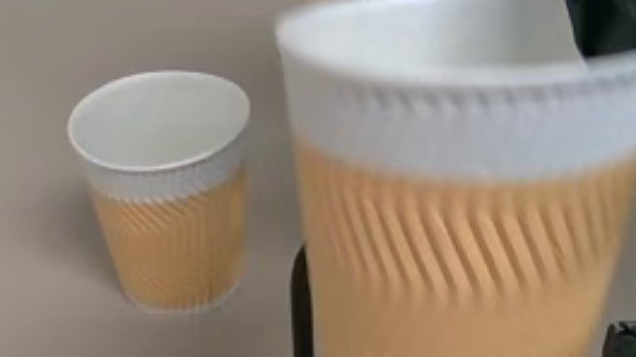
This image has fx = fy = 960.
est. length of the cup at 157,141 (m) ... 0.095
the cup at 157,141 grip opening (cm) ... 5.7
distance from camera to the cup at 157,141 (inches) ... 15.2
